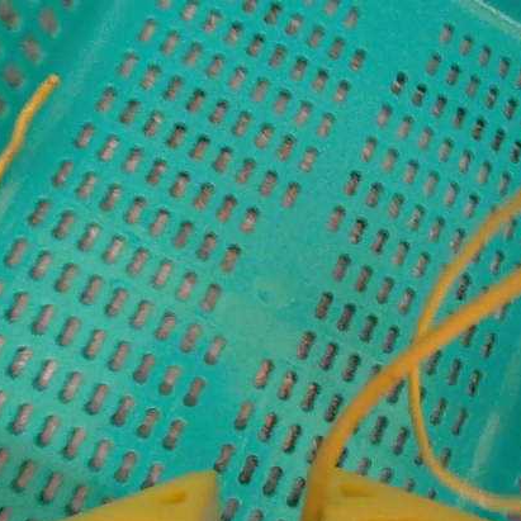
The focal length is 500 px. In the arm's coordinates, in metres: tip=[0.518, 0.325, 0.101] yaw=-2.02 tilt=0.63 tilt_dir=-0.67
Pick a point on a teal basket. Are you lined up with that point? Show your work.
Teal basket: at (246, 183)
Spot straight below the gripper: (229, 450)
Gap right in the picture ≈ 0.005 m
Gap up in the picture ≈ 0.090 m
Picture right, in the arm's axes = (cos(yaw), sin(yaw)) = (cos(-2.02), sin(-2.02)) = (-0.434, -0.901)
Picture up, in the arm's axes = (-sin(yaw), cos(yaw)) = (0.901, -0.434)
Move = gap right × picture right + gap up × picture up = 0.005 × (-0.434, -0.901) + 0.090 × (0.901, -0.434) = (0.079, -0.044) m
Target = tip + move = (0.518, 0.325) + (0.079, -0.044) = (0.597, 0.281) m
Distance to move = √(0.079² + (-0.044)²) = 0.090 m
Lined up (within 0.02 m)? 0.090 ≥ 0.02, so no
